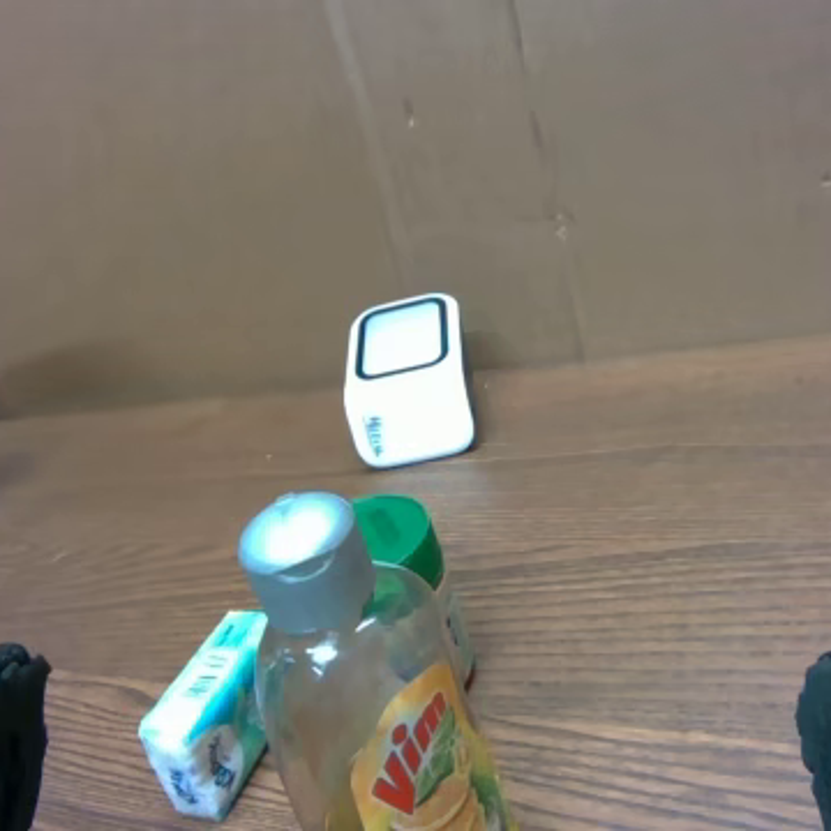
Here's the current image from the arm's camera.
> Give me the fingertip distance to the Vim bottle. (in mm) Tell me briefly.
102 mm.
